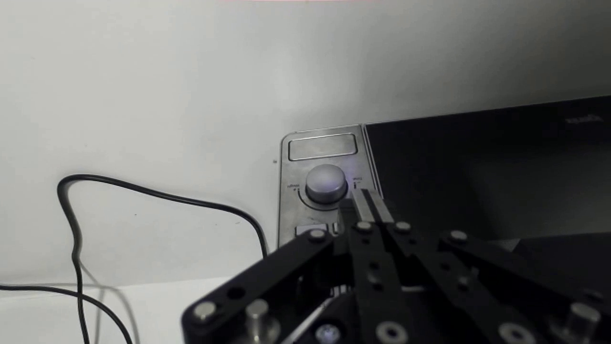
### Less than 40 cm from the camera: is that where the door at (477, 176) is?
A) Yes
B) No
A

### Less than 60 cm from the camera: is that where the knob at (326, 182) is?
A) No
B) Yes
B

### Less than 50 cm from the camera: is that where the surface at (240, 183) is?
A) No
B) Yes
B

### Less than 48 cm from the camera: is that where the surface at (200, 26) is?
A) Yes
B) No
A

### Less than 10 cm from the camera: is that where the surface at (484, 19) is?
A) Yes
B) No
B

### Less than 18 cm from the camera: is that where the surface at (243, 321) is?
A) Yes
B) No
A

